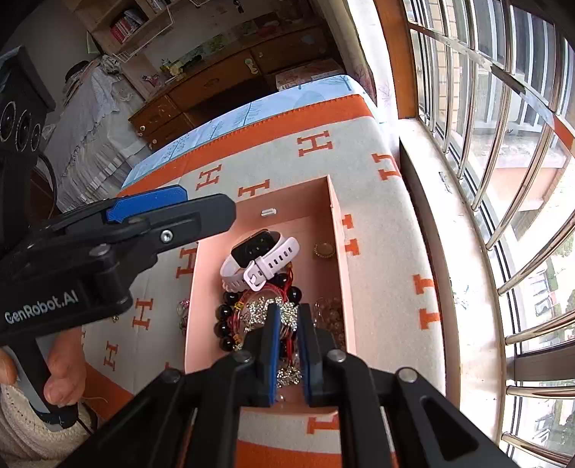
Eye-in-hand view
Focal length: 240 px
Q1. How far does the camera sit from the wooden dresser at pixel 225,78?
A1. 0.918 m

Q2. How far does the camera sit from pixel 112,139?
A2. 1.071 m

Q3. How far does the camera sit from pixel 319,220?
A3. 0.227 m

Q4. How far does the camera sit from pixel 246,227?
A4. 0.243 m

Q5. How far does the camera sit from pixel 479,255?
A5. 0.436 m

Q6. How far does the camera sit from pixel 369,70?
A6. 0.487 m

